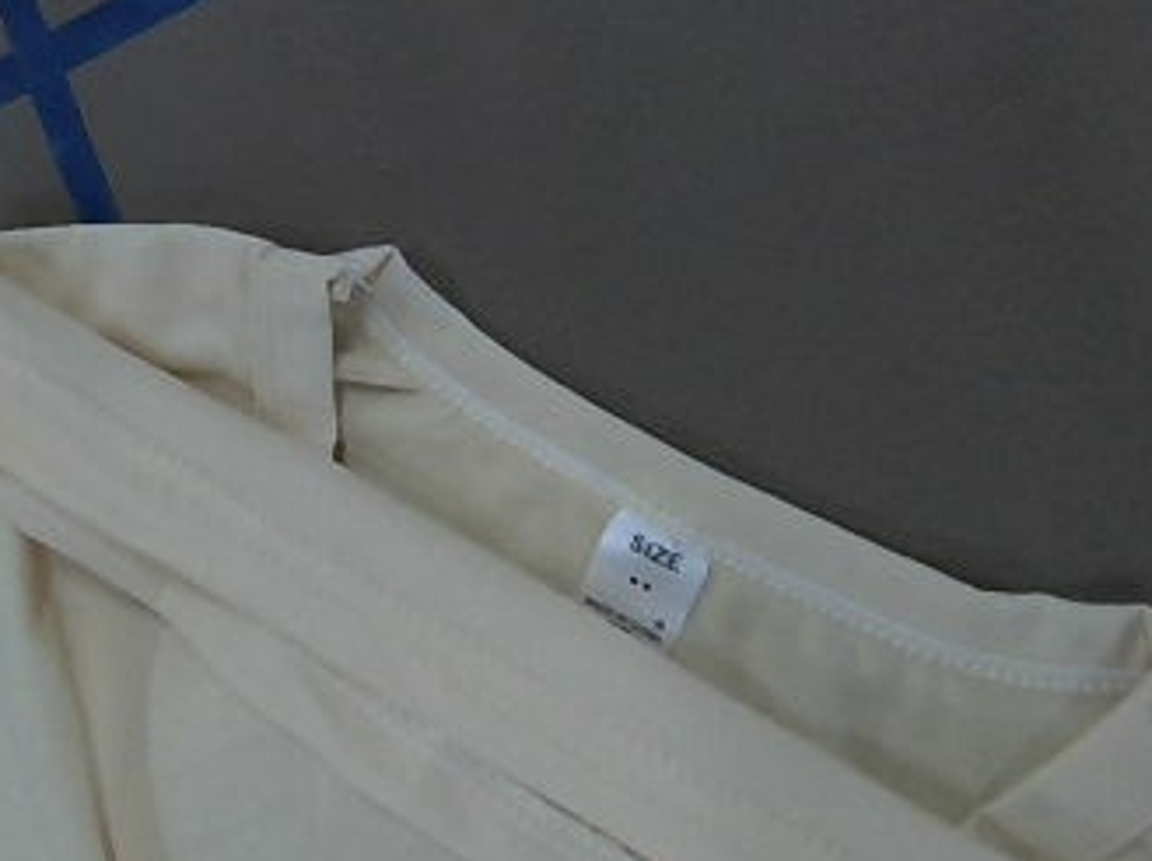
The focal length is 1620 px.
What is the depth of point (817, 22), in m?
0.291
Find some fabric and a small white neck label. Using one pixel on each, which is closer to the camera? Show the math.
Fabric: pixel (57, 642), depth ≈ 36.1 cm
Small white neck label: pixel (642, 579), depth ≈ 30.9 cm
Compare the depths: 30.9 < 36.1
Answer: small white neck label
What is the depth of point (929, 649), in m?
0.289
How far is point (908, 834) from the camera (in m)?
0.288
